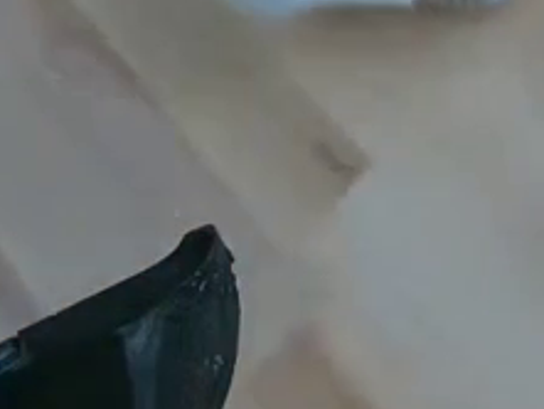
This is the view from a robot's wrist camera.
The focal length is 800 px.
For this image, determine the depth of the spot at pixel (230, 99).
280 mm or so.
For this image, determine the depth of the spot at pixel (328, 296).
266 mm or so.
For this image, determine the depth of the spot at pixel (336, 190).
263 mm or so.
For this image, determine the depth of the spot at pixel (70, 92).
312 mm or so.
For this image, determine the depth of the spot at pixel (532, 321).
234 mm or so.
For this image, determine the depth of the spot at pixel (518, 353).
236 mm or so.
